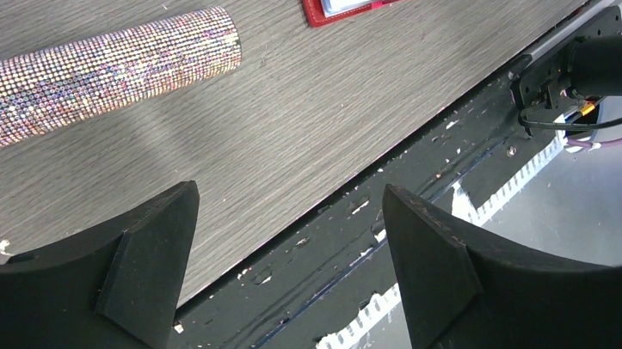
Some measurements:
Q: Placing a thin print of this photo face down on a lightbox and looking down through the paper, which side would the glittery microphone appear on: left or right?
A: Right.
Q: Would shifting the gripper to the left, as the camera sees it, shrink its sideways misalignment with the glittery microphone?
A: Yes.
